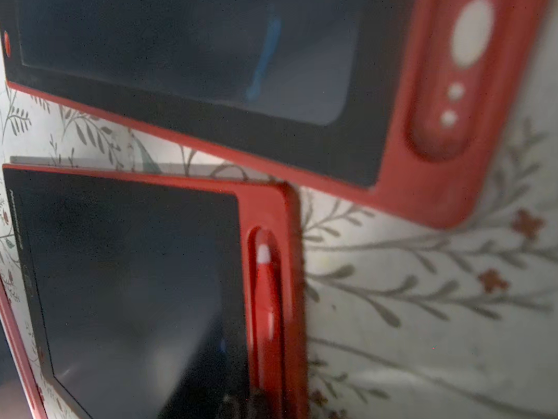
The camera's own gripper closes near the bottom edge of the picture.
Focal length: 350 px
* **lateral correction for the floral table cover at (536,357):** 4.5cm right
